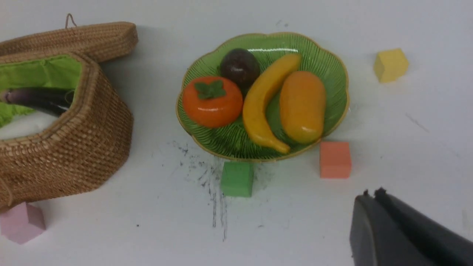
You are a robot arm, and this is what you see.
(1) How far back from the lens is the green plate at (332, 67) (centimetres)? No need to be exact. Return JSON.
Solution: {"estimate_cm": 50}
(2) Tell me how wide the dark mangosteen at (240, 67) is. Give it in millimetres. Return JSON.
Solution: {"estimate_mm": 58}
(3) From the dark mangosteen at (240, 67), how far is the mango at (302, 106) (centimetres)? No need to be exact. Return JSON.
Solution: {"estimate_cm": 12}
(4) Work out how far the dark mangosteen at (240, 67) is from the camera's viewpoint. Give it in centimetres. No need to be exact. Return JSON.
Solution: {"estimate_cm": 50}
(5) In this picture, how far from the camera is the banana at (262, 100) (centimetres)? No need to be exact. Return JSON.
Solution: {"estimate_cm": 48}
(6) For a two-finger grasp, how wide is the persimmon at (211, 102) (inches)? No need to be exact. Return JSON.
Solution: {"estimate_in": 3}
